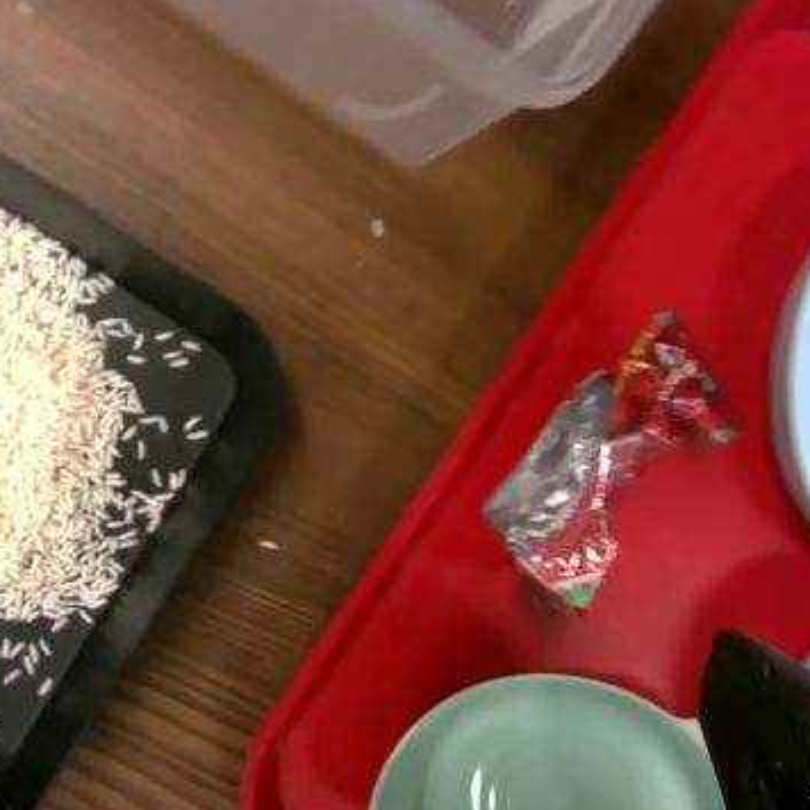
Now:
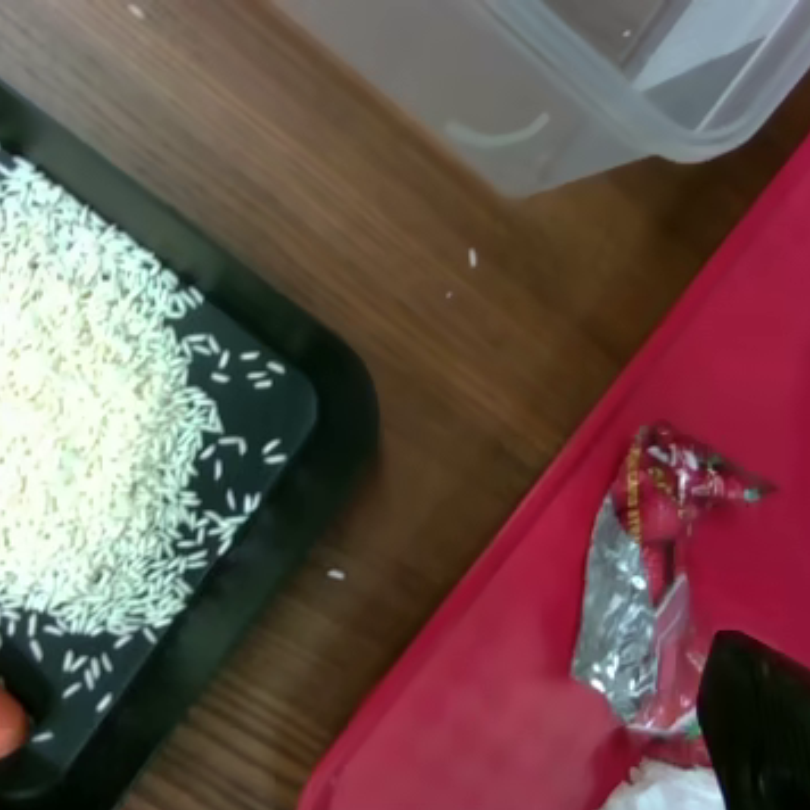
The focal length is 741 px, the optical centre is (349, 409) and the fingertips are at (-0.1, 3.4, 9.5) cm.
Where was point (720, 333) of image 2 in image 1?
[625, 282]
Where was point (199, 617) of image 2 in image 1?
[133, 595]
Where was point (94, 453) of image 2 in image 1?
[14, 441]
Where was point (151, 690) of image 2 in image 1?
[90, 670]
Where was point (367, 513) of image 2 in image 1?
[291, 481]
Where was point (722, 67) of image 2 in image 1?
[582, 17]
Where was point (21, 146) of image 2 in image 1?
out of view
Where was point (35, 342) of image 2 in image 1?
out of view
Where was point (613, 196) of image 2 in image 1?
[511, 159]
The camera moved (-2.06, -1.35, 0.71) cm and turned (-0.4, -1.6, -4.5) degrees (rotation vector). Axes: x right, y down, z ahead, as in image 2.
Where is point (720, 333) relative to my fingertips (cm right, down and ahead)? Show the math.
Same point in image 1: (625, 282)
Lens distortion: small
With the camera's turn undone = (625, 282) rotated by (0.4, 1.6, 4.5) degrees = (659, 298)
Shift in x = 659 − 720 = -61 px
Pixels from centre = 659 − 349 = 310 px
Depth = (focal length × move right − pixels from centre × move ahead) / shift = (741 × (-2.06) − 310 × 0.71) / (-61) = (-1526.46 − 220.1) / (-61) = -1746.56 / (-61) = 28.6 cm
Right of the camera = (x − centre x) × depth / focal length = (720 − 349) × 28.6 / 741 = 14.3 cm
Down from the camera = (y − centre y) × depth / focal length = (333 − 409) × 28.6 / 741 = -2.9 cm
Offset = (right, down, depth) − fingertips = (14.3, -2.9, 28.6) − (-0.1, 3.4, 9.5) = (14.4, -6.3, 19.1) cm
Between the fingers? no
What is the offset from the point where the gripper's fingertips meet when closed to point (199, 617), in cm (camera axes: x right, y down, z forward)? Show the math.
Same point in image 1: (133, 595)
Lens distortion: small
With the camera's turn undone = (133, 595) rotated by (0.4, 1.6, 4.5) degrees = (142, 572)
Shift in x = 142 − 199 = -57 px
Pixels from centre = 142 − 349 = -207 px
Depth = (focal length × move right − pixels from centre × move ahead) / shift = (741 × (-2.06) − (-207) × 0.71) / (-57) = (-1526.46 − (-146.97)) / (-57) = -1379.49 / (-57) = 24.2 cm
Right of the camera = (x − centre x) × depth / focal length = (199 − 349) × 24.2 / 741 = -4.9 cm
Down from the camera = (y − centre y) × depth / focal length = (617 − 409) × 24.2 / 741 = 6.8 cm
Offset = (right, down, depth) − fingertips = (-4.9, 6.8, 24.2) − (-0.1, 3.4, 9.5) = (-4.8, 3.4, 14.7) cm
Between the fingers? no
